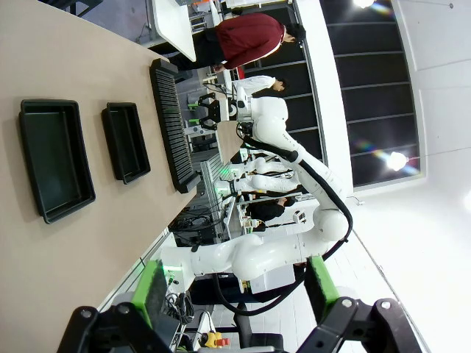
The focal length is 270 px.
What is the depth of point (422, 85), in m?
4.04
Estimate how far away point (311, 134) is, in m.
5.08
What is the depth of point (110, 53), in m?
0.66
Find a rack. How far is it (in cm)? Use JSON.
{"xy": [173, 125], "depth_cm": 94.4}
